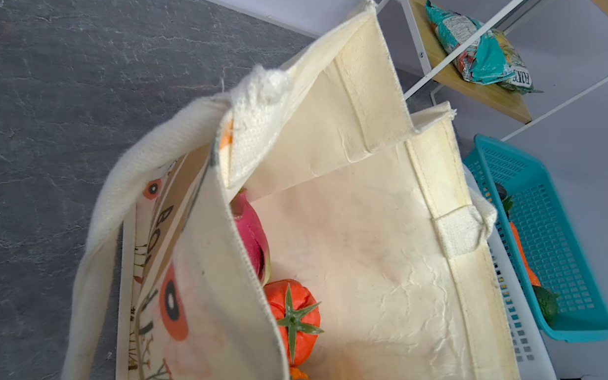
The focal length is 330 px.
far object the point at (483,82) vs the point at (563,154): point at (563,154)
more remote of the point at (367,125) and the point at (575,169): point at (575,169)
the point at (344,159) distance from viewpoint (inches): 9.3
